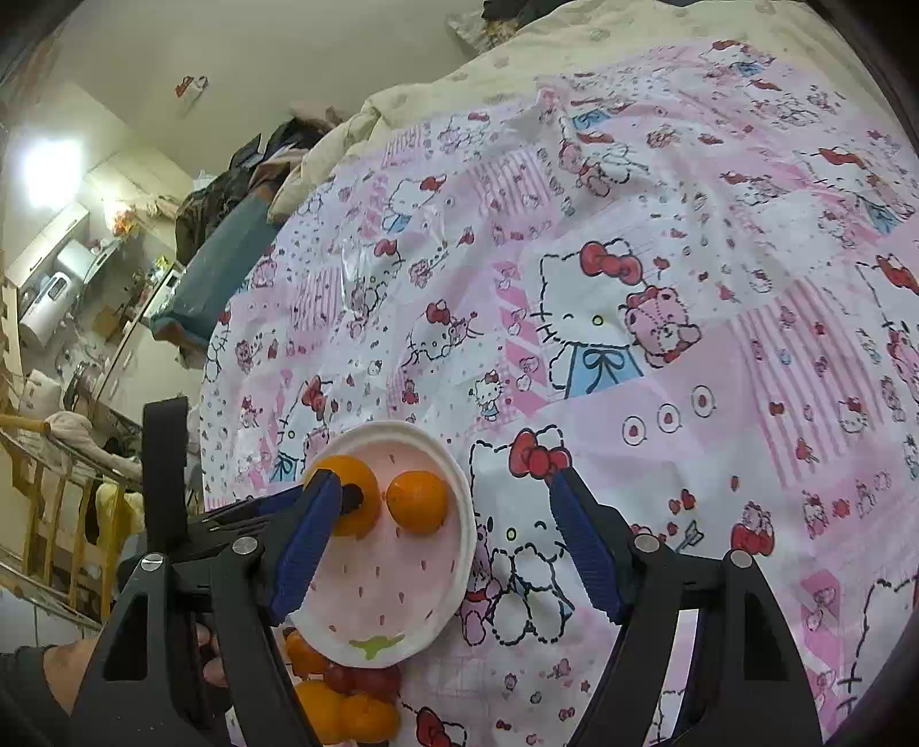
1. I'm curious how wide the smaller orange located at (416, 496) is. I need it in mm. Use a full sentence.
Edge to edge, the smaller orange located at (416, 496) spans 42mm.
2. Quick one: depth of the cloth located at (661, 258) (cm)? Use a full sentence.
From where the picture was taken, the cloth located at (661, 258) is about 20.9cm away.
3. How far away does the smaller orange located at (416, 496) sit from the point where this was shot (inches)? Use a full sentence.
The camera is separated from the smaller orange located at (416, 496) by 8.9in.
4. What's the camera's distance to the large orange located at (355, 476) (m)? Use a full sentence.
In this image, the depth of the large orange located at (355, 476) is roughly 0.241m.
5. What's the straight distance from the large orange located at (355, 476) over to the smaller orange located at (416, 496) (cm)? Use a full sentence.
The straight-line distance between the large orange located at (355, 476) and the smaller orange located at (416, 496) is 4.8cm.
